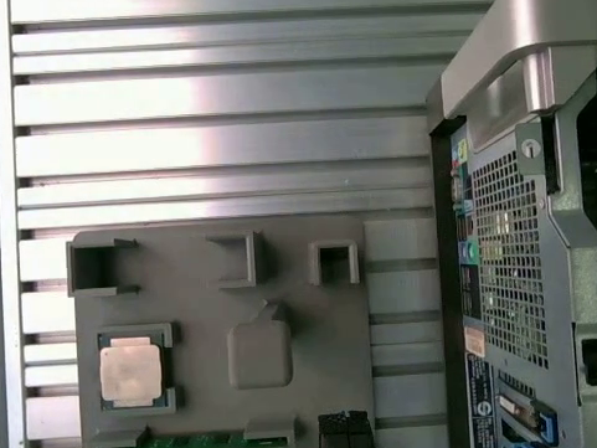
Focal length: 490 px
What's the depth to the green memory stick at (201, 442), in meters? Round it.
0.35
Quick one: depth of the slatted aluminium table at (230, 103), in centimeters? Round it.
39
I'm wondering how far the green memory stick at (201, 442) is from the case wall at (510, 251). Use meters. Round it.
0.25
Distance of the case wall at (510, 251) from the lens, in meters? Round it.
0.27
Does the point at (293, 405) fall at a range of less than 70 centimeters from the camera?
Yes.
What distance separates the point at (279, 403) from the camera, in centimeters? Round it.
36
